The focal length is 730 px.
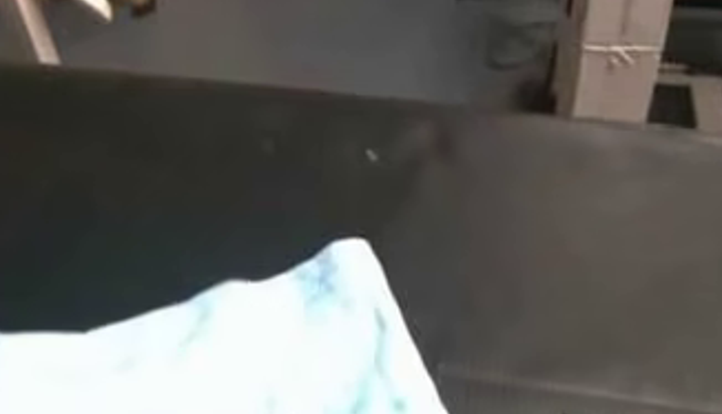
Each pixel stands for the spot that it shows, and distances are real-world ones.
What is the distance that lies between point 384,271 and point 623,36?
34.15 inches

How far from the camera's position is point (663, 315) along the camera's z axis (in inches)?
10.05

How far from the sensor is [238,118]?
14.19 inches

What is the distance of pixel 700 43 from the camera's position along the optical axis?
1846mm

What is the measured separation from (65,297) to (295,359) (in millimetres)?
99

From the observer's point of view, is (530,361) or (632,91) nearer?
(530,361)

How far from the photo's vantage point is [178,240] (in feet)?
0.985

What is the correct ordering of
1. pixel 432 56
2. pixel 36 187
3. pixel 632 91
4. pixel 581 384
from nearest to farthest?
pixel 581 384, pixel 36 187, pixel 632 91, pixel 432 56

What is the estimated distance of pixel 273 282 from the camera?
0.887ft

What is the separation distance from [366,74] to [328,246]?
1.671m

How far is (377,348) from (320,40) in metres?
1.883

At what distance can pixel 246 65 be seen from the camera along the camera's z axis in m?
1.989

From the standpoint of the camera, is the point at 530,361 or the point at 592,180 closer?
the point at 530,361

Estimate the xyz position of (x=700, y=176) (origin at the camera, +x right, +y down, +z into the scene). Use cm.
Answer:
(14.7, -1.3, 30.9)

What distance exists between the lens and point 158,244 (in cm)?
29.9

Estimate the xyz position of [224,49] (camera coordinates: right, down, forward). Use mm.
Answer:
(-371, -426, 2055)

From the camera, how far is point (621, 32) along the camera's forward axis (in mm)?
1020

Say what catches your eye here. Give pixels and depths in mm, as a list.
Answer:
- sleeve [282,366]: 243 mm
